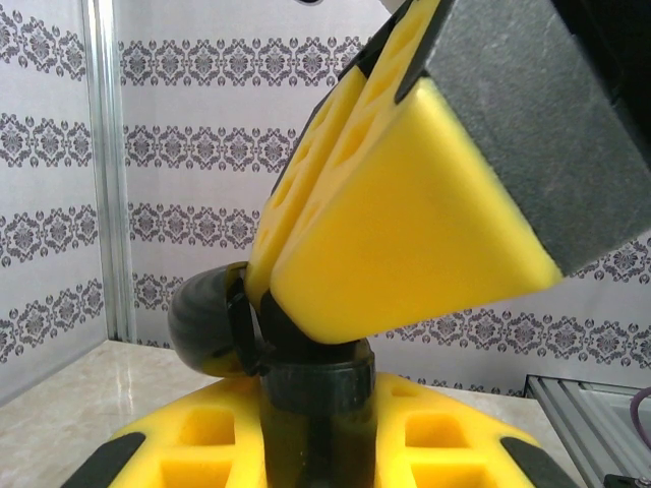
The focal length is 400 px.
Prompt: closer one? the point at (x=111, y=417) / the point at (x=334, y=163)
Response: point at (x=334, y=163)

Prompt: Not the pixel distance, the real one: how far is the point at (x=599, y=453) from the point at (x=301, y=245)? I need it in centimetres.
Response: 58.1

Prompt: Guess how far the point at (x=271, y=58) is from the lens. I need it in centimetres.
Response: 61.6

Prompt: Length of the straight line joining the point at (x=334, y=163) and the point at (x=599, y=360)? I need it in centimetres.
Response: 71.9

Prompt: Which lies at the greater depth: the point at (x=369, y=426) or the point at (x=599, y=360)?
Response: point at (x=599, y=360)

